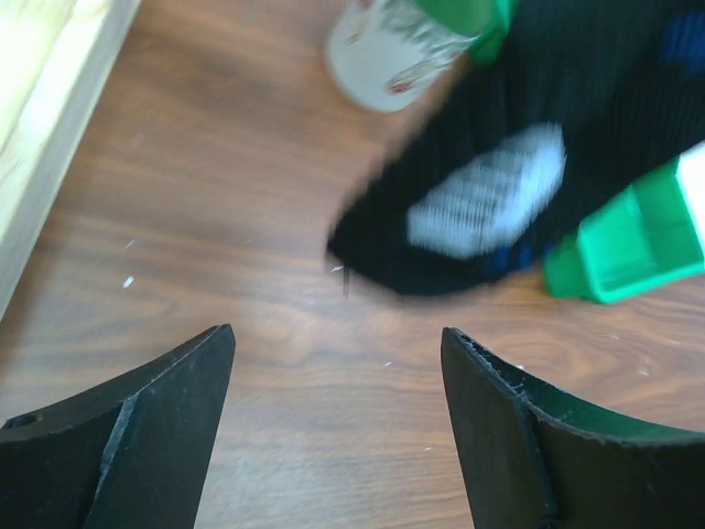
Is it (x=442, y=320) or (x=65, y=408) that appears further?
(x=442, y=320)

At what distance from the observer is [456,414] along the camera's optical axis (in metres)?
0.126

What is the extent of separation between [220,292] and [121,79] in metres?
0.170

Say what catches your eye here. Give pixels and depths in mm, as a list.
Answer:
- green bin [639, 236]: 571 mm
- dangling sock [485, 198]: 161 mm

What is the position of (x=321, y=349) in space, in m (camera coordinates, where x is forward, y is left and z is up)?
(0.331, 0.030, -0.063)

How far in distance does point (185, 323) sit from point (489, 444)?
9.59 inches

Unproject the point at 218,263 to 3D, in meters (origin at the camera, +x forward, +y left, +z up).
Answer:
(0.310, 0.102, 0.003)

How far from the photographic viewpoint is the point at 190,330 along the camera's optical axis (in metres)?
0.291

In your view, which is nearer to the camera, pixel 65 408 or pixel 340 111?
pixel 65 408

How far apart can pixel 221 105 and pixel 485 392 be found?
1.043 feet

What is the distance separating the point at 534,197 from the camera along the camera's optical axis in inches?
6.28

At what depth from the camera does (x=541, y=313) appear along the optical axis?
0.453 m

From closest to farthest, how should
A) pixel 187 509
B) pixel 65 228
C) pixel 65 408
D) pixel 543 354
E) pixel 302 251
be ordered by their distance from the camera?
1. pixel 65 408
2. pixel 187 509
3. pixel 65 228
4. pixel 302 251
5. pixel 543 354

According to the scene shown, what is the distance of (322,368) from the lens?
32.8 centimetres

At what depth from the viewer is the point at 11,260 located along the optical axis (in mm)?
230

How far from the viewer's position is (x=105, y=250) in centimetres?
27.8

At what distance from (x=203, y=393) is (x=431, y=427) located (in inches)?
11.07

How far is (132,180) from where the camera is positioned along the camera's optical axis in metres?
0.295
